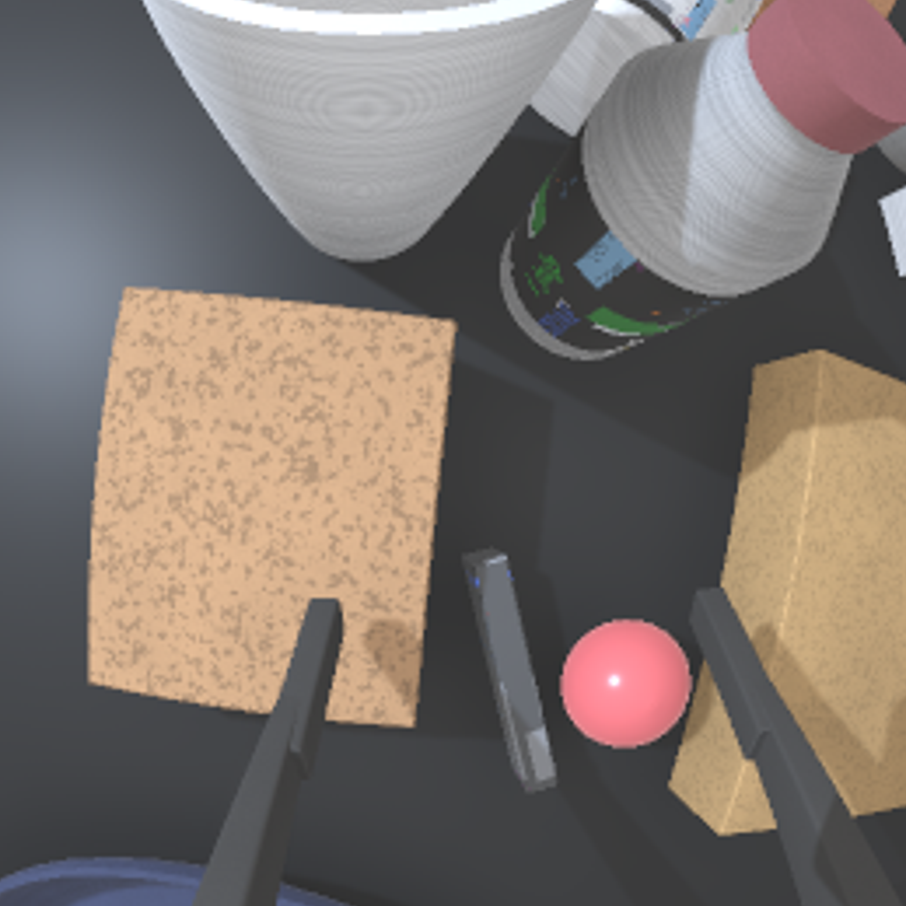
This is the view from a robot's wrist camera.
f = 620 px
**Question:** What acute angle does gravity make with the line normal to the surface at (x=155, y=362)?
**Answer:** about 0 degrees

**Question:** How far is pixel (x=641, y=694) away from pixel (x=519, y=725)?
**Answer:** about 40 millimeters

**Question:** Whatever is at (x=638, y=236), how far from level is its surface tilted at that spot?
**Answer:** about 89 degrees

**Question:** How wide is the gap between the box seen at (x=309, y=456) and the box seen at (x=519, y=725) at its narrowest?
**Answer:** about 15 millimeters

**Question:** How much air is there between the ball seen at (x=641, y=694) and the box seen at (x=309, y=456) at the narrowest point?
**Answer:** about 49 millimeters

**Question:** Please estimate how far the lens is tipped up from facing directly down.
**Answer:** about 8 degrees

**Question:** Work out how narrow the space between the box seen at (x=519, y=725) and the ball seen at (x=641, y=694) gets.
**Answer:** about 8 millimeters

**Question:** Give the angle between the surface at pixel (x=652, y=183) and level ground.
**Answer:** about 61 degrees

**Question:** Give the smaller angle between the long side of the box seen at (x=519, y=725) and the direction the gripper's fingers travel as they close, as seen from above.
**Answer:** about 78 degrees

